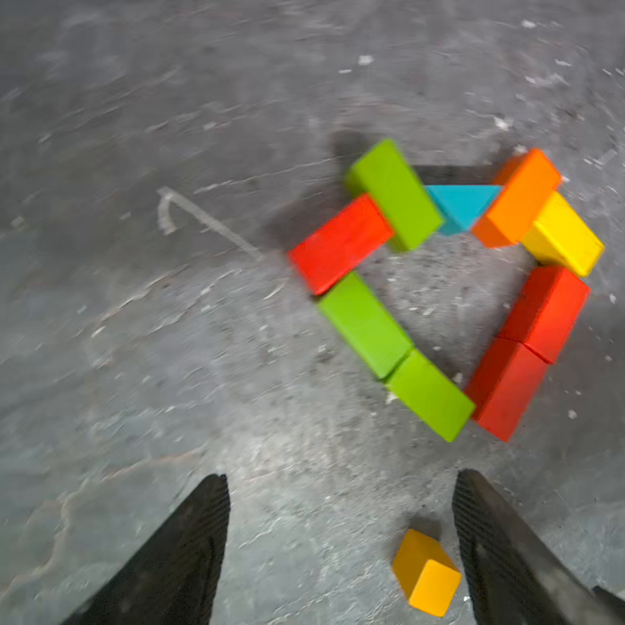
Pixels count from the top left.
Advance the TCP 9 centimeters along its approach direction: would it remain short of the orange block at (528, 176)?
yes
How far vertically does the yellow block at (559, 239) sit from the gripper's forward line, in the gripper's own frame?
up by 1.3 centimeters
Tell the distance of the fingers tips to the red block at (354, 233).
14.1 centimeters
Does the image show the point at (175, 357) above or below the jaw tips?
above
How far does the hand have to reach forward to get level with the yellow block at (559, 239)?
17.3 centimeters
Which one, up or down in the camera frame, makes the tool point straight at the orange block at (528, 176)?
up
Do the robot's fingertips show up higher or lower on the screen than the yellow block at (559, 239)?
lower
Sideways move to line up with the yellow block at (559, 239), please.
right by 15.2 centimeters
